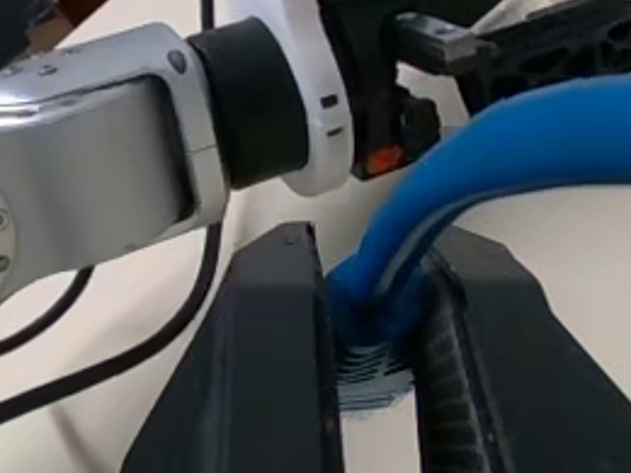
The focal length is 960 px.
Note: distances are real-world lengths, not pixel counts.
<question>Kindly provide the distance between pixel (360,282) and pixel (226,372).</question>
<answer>~1.7cm</answer>
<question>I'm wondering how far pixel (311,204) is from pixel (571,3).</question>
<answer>~11.4cm</answer>
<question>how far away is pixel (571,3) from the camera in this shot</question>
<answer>~27.3cm</answer>
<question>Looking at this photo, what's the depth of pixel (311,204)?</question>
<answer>~34.0cm</answer>
